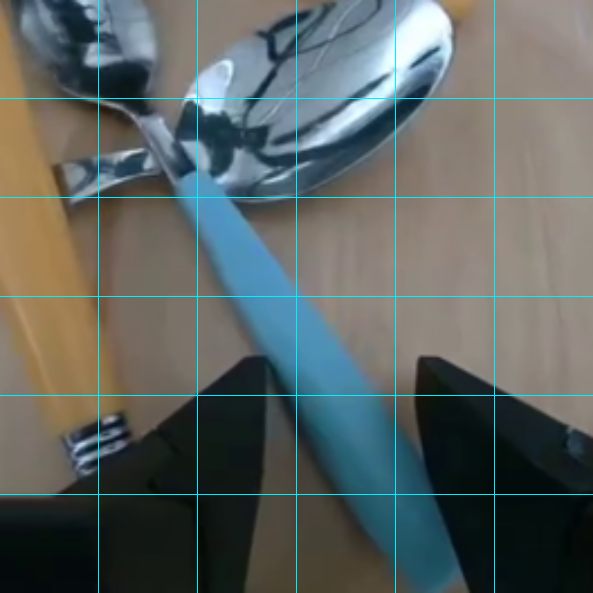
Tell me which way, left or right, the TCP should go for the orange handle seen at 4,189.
Left.
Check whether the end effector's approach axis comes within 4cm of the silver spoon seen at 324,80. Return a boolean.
False
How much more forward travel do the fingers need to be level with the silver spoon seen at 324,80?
2.5cm.
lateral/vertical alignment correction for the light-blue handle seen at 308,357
0.6cm to the left; 0.6cm up.
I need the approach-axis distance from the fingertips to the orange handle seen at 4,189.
0.6cm.
